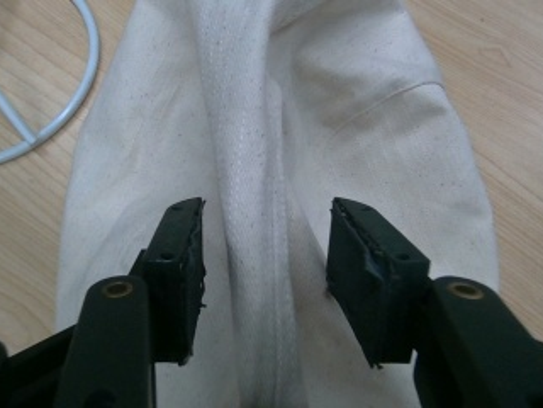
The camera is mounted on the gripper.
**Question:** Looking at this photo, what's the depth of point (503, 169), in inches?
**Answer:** 8.5 in from the camera.

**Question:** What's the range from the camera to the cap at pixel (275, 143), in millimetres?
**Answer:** Its depth is about 90 mm.

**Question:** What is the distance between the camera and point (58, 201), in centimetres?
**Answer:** Roughly 17.7 cm from the viewpoint.

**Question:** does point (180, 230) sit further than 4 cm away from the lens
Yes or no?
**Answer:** Yes

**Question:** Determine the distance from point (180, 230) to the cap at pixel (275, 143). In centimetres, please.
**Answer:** Around 3.1 cm, point to point.

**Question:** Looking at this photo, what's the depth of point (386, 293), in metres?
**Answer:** 0.074 m, roughly.

